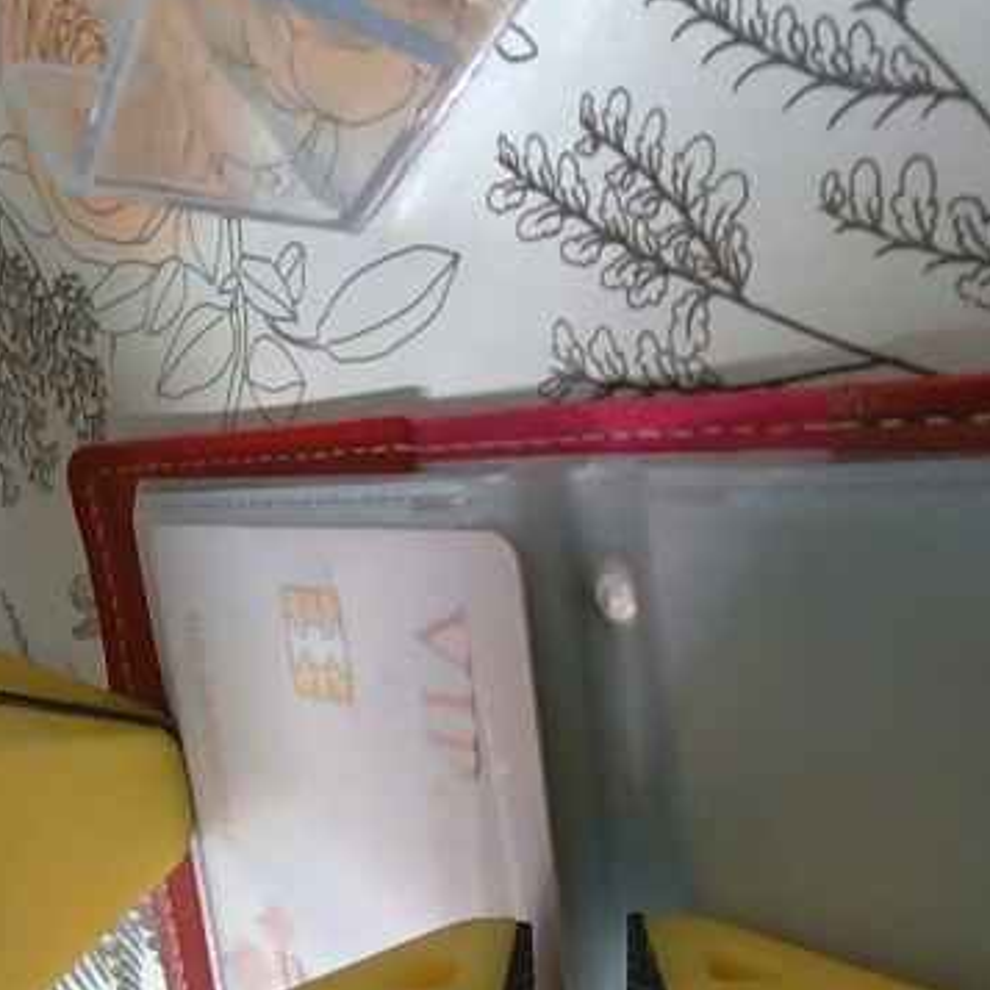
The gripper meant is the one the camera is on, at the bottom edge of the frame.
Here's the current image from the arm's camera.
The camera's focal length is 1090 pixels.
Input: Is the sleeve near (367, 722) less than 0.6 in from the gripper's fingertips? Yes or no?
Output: No.
